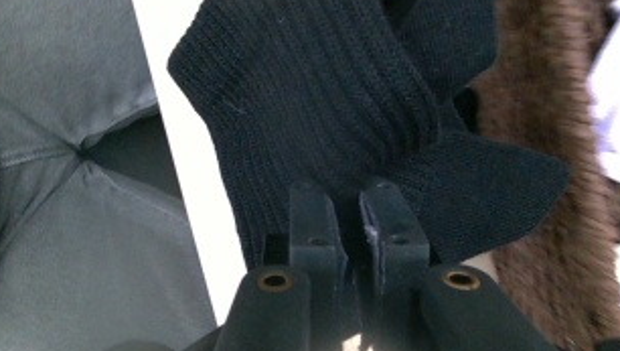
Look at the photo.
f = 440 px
Of the spot at 481,307 and the spot at 541,246, the more remote from the camera is the spot at 541,246.
Of the spot at 152,256 and the spot at 183,149, the more remote from the camera is the spot at 152,256.
Of the spot at 392,226 and the spot at 23,49, the more remote from the camera is the spot at 23,49.
The camera's distance to the spot at 112,120 comes out to 0.430 m.
The estimated distance from the spot at 23,49 to the spot at 152,256 is 0.206 m.
